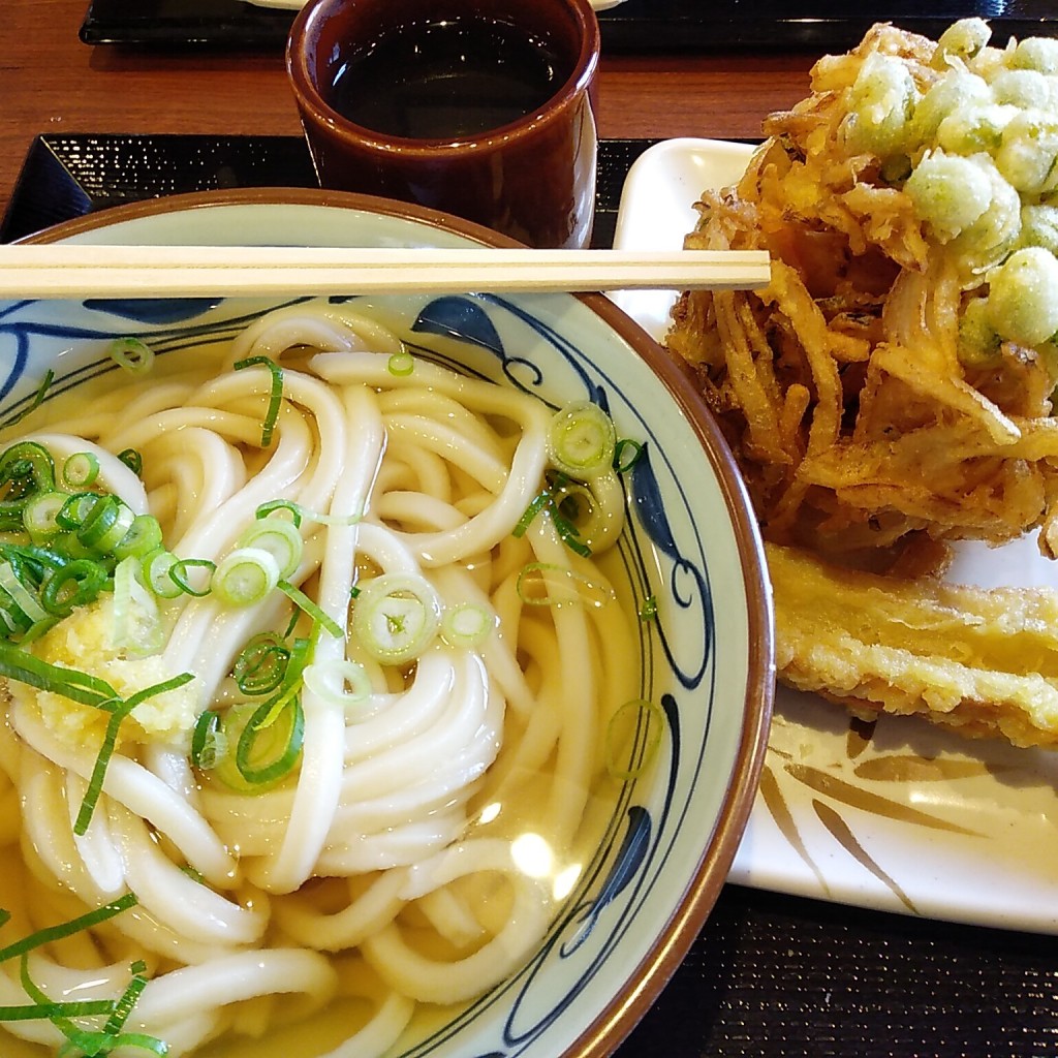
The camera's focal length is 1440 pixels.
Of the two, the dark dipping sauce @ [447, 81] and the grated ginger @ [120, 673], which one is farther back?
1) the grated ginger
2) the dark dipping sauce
2
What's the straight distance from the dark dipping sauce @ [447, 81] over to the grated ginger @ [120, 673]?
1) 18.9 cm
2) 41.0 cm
1
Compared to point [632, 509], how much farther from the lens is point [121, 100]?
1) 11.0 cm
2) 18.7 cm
2
